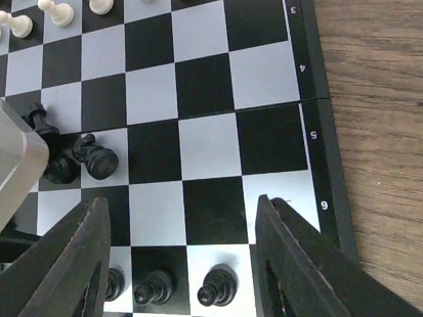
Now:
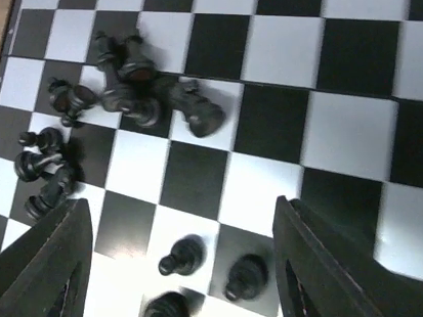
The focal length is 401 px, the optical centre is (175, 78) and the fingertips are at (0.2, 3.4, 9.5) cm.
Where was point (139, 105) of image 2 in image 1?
[51, 166]
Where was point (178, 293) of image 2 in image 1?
out of view
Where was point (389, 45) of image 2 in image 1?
[223, 72]
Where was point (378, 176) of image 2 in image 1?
[236, 172]
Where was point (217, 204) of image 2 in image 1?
[127, 230]
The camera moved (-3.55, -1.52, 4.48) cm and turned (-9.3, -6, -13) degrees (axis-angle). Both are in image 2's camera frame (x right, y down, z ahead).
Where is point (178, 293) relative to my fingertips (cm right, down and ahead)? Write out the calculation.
Match in image 1: out of view, so can't triangulate
Depth by eye: about 17.8 cm
Right of the camera: about 0.2 cm
Down from the camera: about 9.7 cm
Offset = (right, down, depth) - fingertips = (0.2, 9.7, 17.8) - (0.2, 3.4, 9.5) = (0.0, 6.3, 8.3) cm
Between the fingers? no
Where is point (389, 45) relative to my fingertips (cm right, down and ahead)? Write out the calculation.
Match in image 1: (223, 72)
Lens distortion: small
Without the rotation = (223, 72) rotated by (9.3, 6, 13) degrees = (275, 22)
Disparity in x = 275 - 389 = -114 px
Pixels from centre = 275 - 175 = 100 px
Depth = (focal length * move right - pixels from centre * move ahead) / disparity = (401 * (-3.55) - 100 * 4.48) / (-114) = (-1423.55 - 448) / (-114) = -1871.55 / (-114) = 16.4 cm
Right of the camera: about 8.9 cm
Down from the camera: about -1.4 cm
Offset = (right, down, depth) - fingertips = (8.9, -1.4, 16.4) - (0.2, 3.4, 9.5) = (8.7, -4.8, 6.9) cm
Between the fingers? no
